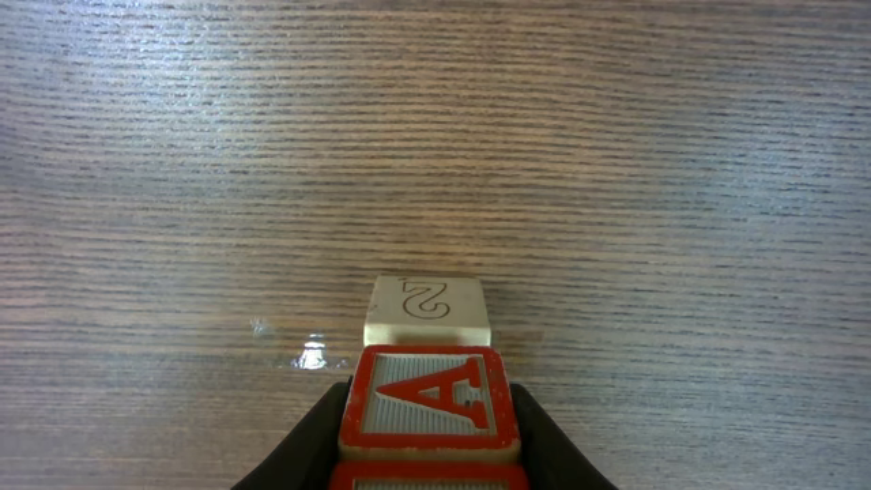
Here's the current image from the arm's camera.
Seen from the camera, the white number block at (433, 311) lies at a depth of 111 millimeters.
